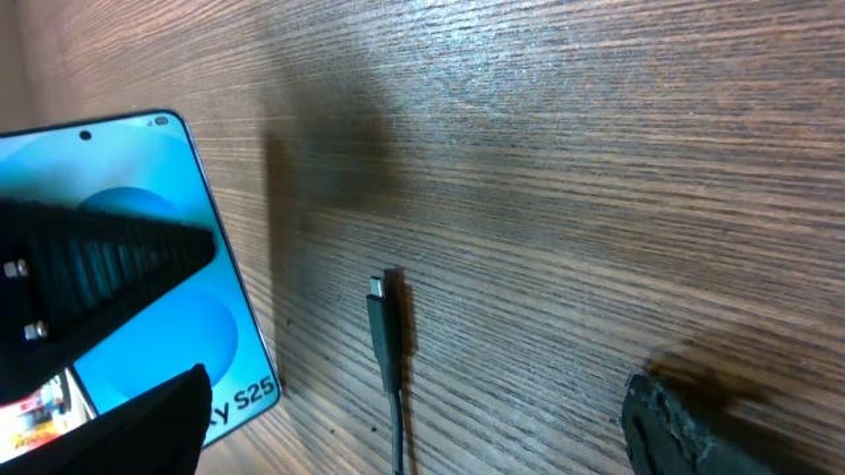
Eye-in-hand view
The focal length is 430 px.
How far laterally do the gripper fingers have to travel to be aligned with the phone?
0.113 m left
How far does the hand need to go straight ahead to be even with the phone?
0.080 m
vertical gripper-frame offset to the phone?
0.031 m up
